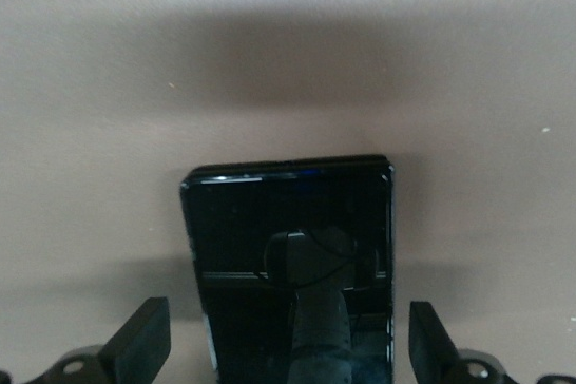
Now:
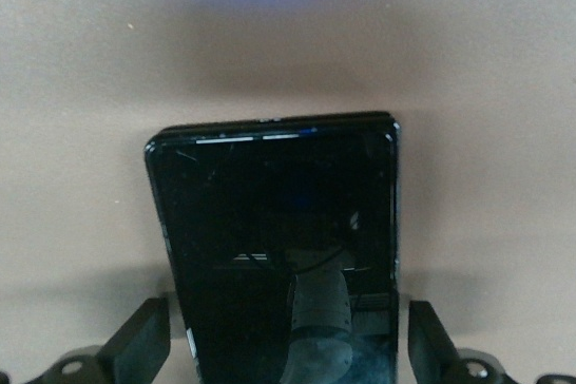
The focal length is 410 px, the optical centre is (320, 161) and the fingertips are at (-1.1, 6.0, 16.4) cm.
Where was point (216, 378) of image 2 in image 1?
out of view
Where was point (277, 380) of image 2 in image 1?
out of view
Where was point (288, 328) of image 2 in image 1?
[289, 346]
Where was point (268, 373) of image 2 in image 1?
out of view
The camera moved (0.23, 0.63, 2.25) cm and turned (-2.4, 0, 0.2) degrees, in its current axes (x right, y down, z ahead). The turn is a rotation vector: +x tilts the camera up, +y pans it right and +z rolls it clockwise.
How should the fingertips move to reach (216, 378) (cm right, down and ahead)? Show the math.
In image 1: out of view, so can't triangulate
Estimated depth ≈ 14.5 cm
Right of the camera = (x - centre x) × depth / focal length = (216 - 320) × 14.5 / 410 = -3.7 cm
Down from the camera = (y - centre y) × depth / focal length = (378 - 161) × 14.5 / 410 = 7.7 cm
Offset = (right, down, depth) - fingertips = (-3.7, 7.7, 14.5) - (-1.1, 6.0, 16.4) = (-2.6, 1.7, -1.9) cm
Between the fingers? maybe
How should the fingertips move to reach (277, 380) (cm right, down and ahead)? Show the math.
In image 1: out of view, so can't triangulate
Estimated depth ≈ 14.5 cm
Right of the camera = (x - centre x) × depth / focal length = (277 - 320) × 14.5 / 410 = -1.5 cm
Down from the camera = (y - centre y) × depth / focal length = (380 - 161) × 14.5 / 410 = 7.7 cm
Offset = (right, down, depth) - fingertips = (-1.5, 7.7, 14.5) - (-1.1, 6.0, 16.4) = (-0.4, 1.7, -1.9) cm
Between the fingers? maybe
